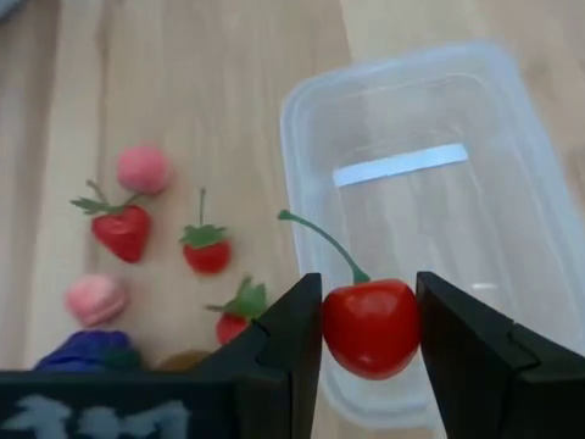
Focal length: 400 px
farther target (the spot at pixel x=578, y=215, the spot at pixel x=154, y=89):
spot at pixel x=154, y=89
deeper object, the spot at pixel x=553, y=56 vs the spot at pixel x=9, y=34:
spot at pixel x=9, y=34
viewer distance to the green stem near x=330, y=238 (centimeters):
23
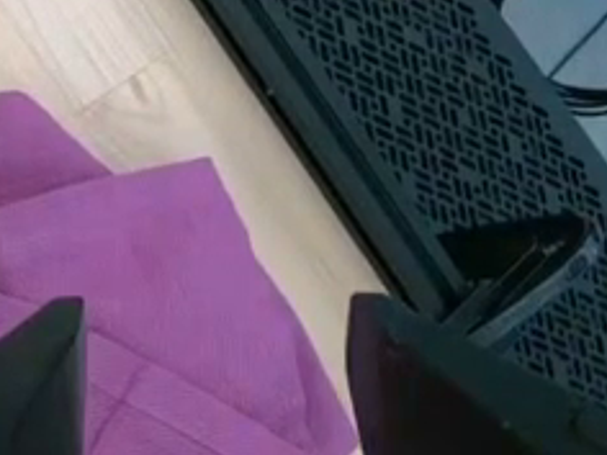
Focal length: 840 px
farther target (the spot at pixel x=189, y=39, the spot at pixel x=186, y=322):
spot at pixel x=189, y=39
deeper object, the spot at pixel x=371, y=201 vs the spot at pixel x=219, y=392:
spot at pixel x=371, y=201
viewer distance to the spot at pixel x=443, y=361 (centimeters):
9
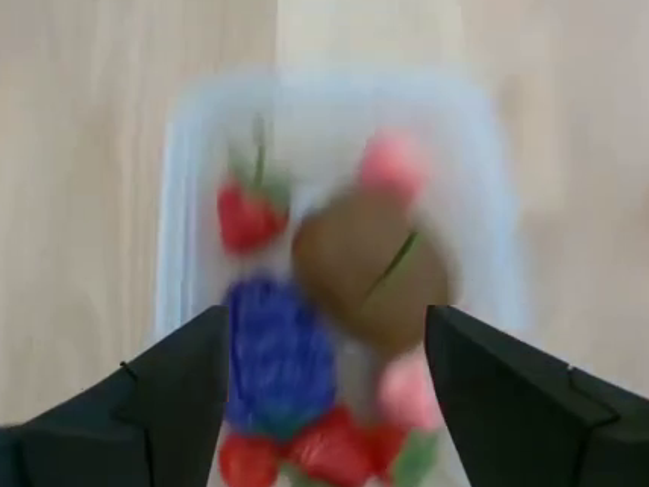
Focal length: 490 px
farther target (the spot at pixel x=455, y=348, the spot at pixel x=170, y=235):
spot at pixel x=170, y=235
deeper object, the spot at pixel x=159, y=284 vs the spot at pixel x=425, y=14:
spot at pixel x=425, y=14
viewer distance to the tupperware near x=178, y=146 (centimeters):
23
